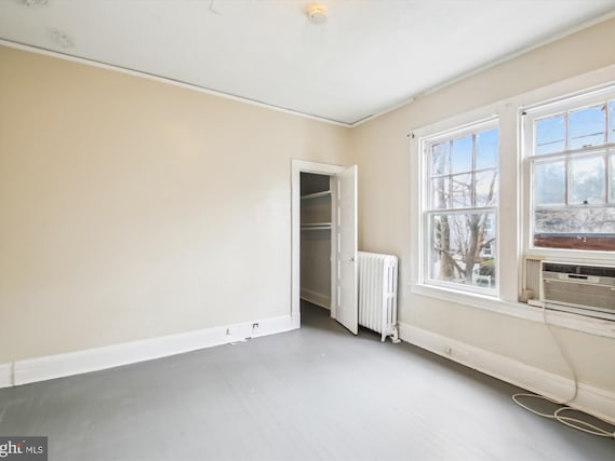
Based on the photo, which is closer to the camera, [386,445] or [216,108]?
[386,445]

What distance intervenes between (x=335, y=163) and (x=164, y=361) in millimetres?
3107

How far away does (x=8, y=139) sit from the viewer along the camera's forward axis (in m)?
2.52

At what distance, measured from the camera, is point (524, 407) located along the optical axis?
6.88 ft

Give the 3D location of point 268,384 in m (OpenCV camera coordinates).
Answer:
(-0.32, 1.27, 2.49)

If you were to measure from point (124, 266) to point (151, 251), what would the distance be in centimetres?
26

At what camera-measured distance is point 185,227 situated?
10.5 feet

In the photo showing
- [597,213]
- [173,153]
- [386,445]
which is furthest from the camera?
[173,153]

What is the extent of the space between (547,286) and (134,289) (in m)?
3.59

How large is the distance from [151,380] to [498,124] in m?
3.74

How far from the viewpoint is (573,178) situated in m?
2.20

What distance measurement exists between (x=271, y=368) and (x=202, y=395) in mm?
643

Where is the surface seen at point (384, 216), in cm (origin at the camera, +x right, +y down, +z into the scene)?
(98, -18, 379)

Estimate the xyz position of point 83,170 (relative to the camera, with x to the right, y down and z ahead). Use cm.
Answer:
(-199, -54, 276)

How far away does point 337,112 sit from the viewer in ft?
12.7

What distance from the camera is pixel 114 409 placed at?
217cm

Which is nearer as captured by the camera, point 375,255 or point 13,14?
point 13,14

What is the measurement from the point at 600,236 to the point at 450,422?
168 cm

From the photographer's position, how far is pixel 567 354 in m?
2.16

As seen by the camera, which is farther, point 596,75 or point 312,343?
point 312,343

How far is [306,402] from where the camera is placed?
2229 mm

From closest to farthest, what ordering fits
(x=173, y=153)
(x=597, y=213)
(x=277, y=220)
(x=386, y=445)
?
(x=386, y=445) → (x=597, y=213) → (x=173, y=153) → (x=277, y=220)

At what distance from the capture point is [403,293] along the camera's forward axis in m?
3.50
